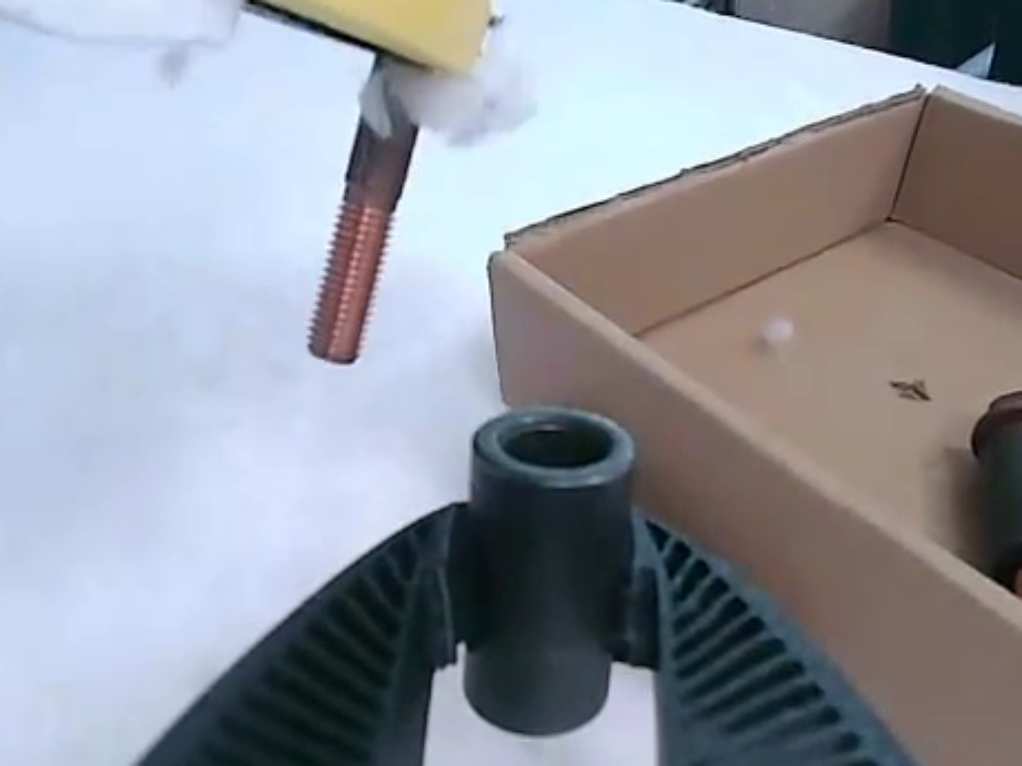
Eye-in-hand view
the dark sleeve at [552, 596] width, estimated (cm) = 2.4
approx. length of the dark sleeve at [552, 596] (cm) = 4.0
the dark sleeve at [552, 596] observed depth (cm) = 11.5
